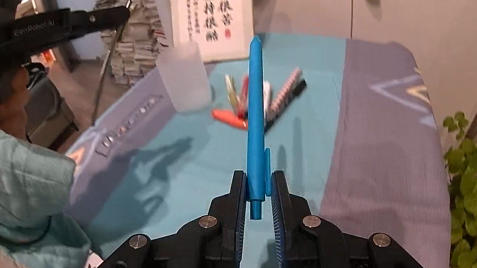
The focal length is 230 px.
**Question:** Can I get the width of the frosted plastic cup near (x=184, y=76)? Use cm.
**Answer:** 6.8

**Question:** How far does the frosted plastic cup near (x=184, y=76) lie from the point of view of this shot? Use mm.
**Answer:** 320

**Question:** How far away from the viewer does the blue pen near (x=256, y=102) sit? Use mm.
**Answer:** 146

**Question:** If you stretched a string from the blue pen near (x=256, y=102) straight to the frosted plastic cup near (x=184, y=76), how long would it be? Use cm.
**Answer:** 21.0

